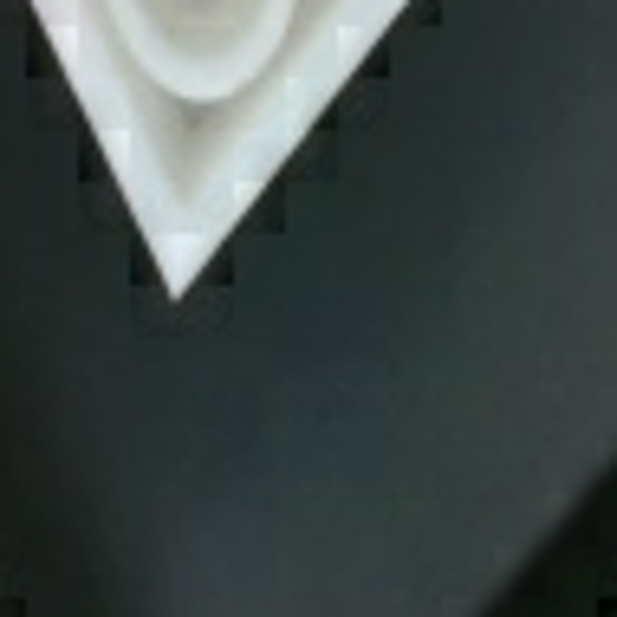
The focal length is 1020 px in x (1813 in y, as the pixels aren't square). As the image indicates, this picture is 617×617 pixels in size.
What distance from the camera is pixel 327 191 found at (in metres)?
0.193

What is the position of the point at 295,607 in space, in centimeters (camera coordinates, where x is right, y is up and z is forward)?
(-0.3, -3.4, 21.0)

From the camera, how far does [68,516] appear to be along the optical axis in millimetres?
203

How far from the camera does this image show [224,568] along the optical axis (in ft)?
0.679

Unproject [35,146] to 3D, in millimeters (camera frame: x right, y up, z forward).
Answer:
(-50, 17, 188)

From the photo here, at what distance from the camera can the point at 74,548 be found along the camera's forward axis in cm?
20.5

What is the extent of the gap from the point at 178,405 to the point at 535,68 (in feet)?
0.253

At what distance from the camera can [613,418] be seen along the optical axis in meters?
0.206

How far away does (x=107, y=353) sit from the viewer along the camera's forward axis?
0.197 m

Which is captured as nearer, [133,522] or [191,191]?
[191,191]

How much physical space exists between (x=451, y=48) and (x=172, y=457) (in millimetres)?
70

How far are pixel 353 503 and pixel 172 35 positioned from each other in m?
0.065

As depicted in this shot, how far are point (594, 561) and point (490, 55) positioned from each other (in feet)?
0.210

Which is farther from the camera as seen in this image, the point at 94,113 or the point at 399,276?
the point at 399,276

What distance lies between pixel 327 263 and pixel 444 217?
23 mm

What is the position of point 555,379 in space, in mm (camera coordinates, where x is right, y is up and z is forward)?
(48, -8, 203)

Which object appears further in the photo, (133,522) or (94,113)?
(133,522)

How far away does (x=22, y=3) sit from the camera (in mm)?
183

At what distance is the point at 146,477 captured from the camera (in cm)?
20.2

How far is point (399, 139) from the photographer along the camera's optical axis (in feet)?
0.629
